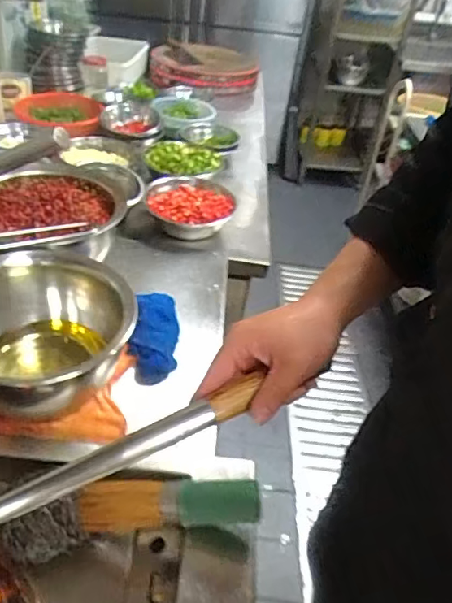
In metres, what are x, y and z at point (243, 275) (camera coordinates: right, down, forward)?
(0.037, -0.057, 1.113)

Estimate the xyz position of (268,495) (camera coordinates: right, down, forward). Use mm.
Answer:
(120, 555, 1530)

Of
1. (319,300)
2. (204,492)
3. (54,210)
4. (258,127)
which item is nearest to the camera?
(319,300)

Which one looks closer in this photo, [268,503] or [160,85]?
[268,503]

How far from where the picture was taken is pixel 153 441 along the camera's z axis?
41.2 centimetres

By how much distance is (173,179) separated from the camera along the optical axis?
118.9 cm

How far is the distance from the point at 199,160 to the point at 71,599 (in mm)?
972

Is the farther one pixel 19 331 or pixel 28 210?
pixel 28 210

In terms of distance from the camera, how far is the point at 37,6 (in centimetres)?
143.6

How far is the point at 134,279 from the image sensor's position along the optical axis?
924 mm

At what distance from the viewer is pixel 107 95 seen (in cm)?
161.8

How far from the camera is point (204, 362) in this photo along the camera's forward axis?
3.096ft

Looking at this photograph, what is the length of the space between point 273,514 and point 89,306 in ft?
3.254

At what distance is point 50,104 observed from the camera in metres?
1.430

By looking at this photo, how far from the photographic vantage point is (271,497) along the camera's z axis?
1.516 meters

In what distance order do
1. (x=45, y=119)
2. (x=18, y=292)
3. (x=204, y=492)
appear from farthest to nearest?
(x=45, y=119) > (x=18, y=292) > (x=204, y=492)

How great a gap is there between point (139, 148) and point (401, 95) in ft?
4.465

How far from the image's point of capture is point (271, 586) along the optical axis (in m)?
1.354

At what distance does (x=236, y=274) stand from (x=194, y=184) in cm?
25.5

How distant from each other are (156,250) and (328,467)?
93.9 cm

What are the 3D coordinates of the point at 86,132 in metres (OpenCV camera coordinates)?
(-0.382, -0.465, 1.351)

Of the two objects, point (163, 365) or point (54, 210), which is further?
point (54, 210)

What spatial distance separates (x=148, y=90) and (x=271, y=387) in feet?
5.108
